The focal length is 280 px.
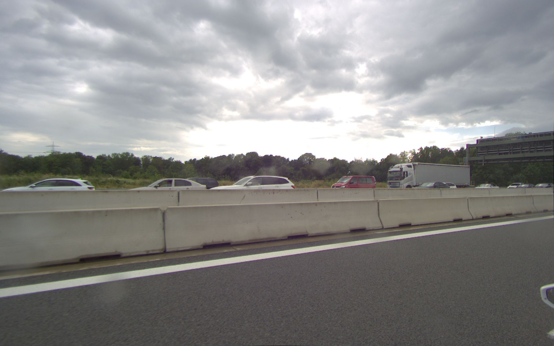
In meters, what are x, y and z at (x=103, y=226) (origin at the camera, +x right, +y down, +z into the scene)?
(-3.07, 0.86, 4.96)

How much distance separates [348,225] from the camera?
7.73 m

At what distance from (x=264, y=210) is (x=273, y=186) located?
7573 millimetres

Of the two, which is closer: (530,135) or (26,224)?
(26,224)

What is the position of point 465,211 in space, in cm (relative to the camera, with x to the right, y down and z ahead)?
(712, 133, 1085)

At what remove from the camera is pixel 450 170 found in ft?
140

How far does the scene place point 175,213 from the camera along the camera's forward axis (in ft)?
18.3

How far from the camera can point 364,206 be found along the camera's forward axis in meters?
8.28

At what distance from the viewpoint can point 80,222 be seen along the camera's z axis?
189 inches

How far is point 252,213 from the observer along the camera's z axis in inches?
253

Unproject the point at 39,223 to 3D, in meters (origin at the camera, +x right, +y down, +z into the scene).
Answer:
(-3.82, 0.73, 4.53)

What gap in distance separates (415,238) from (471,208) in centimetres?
614

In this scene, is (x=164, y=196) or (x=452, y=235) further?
(x=164, y=196)

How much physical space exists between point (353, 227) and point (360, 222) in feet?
1.09

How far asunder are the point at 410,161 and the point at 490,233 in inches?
1355

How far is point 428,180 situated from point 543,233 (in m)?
34.5

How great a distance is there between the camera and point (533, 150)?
5516cm

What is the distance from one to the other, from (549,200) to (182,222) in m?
19.2

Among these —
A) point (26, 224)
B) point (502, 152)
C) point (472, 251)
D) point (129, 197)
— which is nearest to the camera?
point (26, 224)

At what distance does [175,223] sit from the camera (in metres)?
5.60

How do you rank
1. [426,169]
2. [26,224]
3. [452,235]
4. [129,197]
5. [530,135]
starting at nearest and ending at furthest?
[26,224] → [452,235] → [129,197] → [426,169] → [530,135]

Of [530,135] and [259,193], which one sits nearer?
[259,193]

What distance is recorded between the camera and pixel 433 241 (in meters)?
6.52
